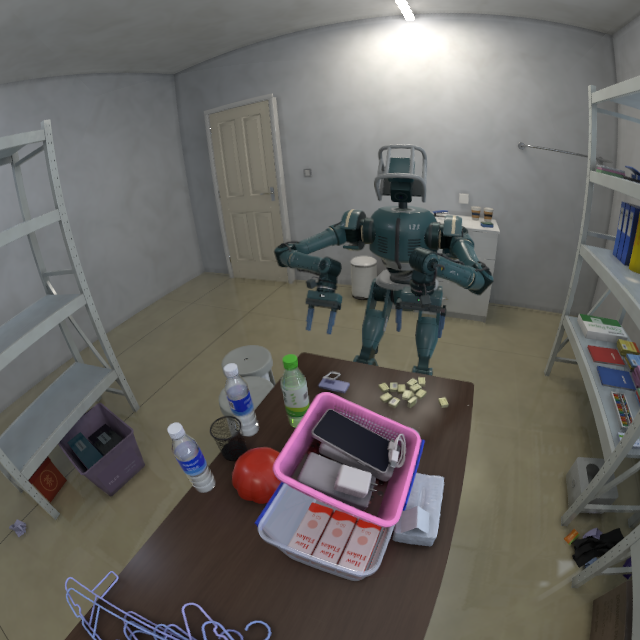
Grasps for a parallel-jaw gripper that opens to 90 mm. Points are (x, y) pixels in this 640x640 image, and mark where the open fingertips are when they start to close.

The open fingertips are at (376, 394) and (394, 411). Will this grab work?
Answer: Yes

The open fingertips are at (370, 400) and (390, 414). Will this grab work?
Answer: No

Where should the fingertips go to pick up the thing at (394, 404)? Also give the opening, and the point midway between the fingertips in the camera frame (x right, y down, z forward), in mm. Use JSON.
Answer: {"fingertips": [[378, 394], [399, 408]], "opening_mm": 83, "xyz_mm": [197, 233, 917]}

